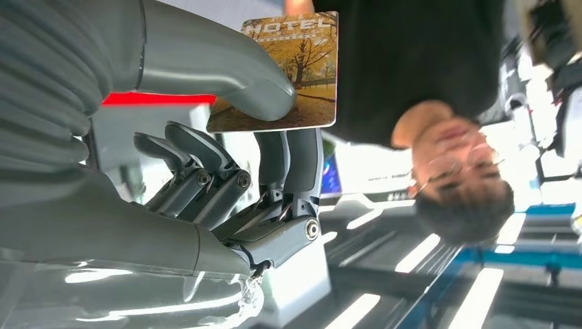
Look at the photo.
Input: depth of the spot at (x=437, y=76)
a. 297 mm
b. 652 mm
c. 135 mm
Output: b. 652 mm
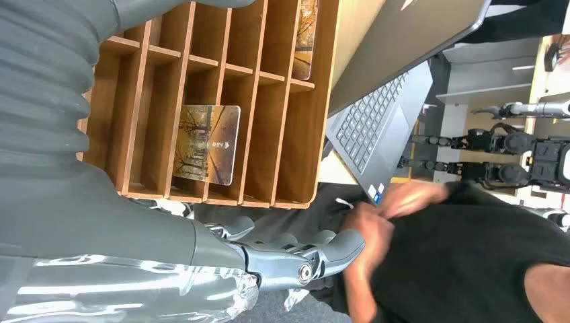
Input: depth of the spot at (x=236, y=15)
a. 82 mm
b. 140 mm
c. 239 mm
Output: c. 239 mm
